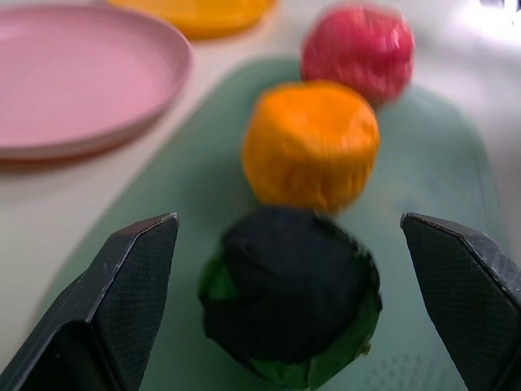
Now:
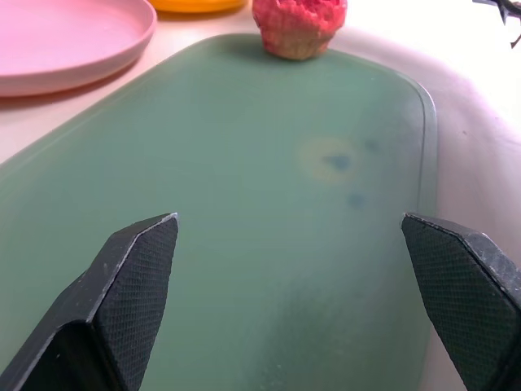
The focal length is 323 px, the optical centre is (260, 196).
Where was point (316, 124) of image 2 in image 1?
[376, 166]
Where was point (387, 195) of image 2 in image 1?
hidden
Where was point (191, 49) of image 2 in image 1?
[228, 79]
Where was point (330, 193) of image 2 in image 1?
hidden
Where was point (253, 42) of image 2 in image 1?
[287, 67]
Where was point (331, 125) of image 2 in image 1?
[390, 165]
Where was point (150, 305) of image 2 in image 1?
on the gripper
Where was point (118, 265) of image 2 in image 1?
on the gripper
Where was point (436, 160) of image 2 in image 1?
[497, 199]
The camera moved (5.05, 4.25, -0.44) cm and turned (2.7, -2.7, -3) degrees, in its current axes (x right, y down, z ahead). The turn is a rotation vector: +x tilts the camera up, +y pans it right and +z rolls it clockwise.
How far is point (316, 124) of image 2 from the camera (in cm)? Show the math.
In image 1: (376, 166)
Lens distortion: small
Corrected for the turn = (376, 166) rotated by (-2.7, 2.7, 3) degrees = (394, 187)
Disparity in x = 394 − 316 = 78 px
Pixels from centre = 394 − 260 = 134 px
Depth = (focal length × move right − pixels from centre × move ahead) ÷ disparity = (323 × 5.05 − 134 × (-0.44)) ÷ 78 = (1631.15 − (-58.96)) ÷ 78 = 1690.11 ÷ 78 = 21.7 cm
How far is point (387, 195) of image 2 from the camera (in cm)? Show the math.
In image 1: hidden, so can't triangulate
Estimated depth ≈ 17.4 cm
